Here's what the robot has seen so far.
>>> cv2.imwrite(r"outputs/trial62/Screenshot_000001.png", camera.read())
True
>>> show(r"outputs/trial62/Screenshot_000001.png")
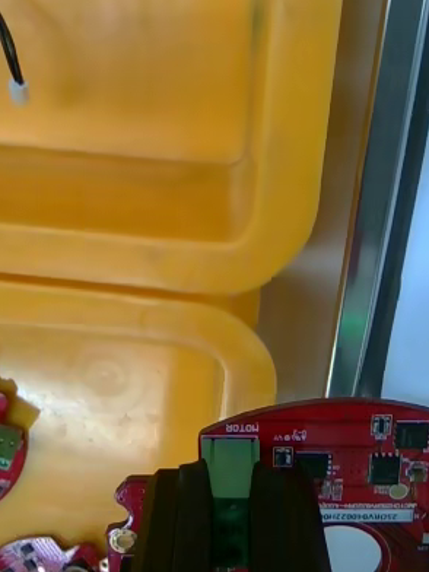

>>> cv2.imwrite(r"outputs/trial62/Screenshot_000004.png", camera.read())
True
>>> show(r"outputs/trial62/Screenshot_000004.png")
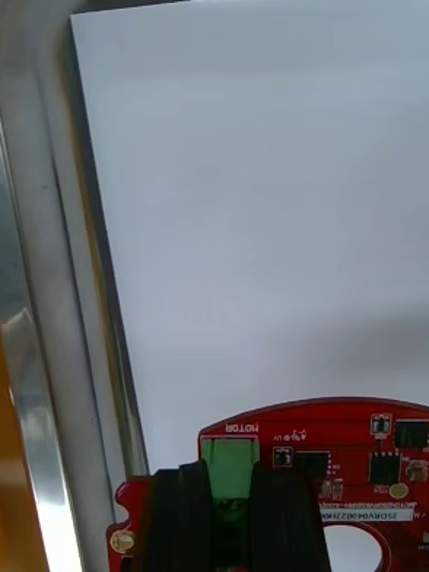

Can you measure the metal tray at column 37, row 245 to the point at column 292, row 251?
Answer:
About 72mm
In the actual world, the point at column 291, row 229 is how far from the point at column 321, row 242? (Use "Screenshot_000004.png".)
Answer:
About 10mm
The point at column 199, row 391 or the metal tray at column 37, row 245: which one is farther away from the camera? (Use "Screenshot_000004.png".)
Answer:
The point at column 199, row 391
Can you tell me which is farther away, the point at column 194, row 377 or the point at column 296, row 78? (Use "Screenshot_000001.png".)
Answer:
The point at column 194, row 377
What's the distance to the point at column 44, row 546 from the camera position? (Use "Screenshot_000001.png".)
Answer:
About 296mm
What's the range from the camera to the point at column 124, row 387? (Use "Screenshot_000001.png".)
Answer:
About 253mm
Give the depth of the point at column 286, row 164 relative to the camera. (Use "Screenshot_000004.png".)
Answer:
About 163mm
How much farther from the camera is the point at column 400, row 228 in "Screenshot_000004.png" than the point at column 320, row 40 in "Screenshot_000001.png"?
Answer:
41mm
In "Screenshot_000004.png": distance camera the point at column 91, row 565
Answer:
About 182mm
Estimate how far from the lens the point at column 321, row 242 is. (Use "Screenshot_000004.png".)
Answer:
About 170mm
